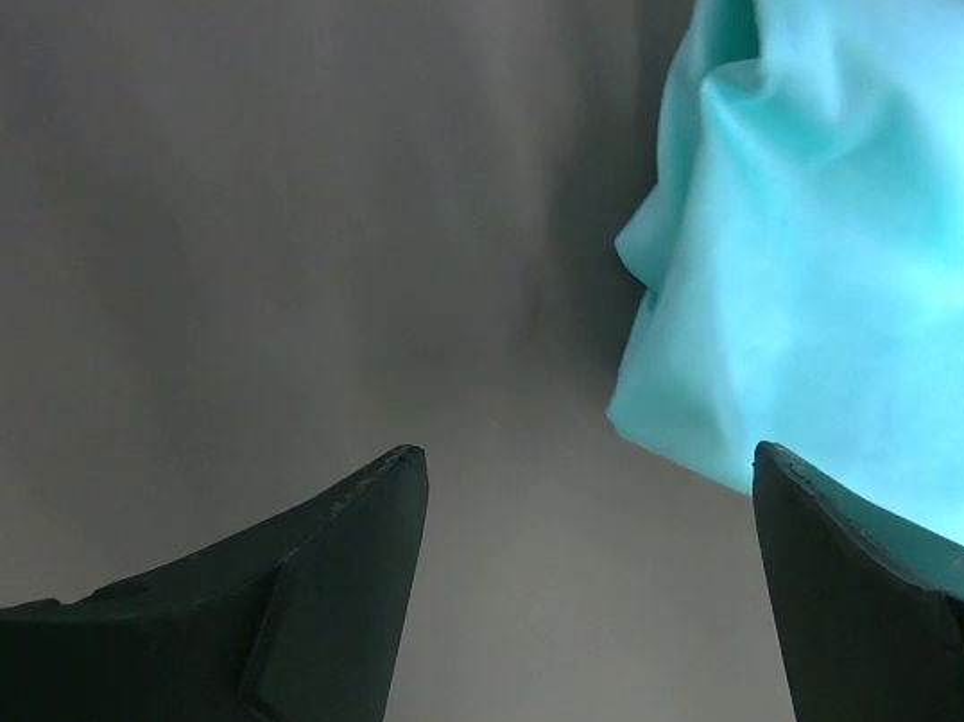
> Still short of the teal cloth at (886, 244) after the jaws advance 1 in straight ahead? Answer yes or no.
Yes
> Determine whether the gripper is lined up with the teal cloth to a tolerance of 1.6 in. Answer yes or no.
No
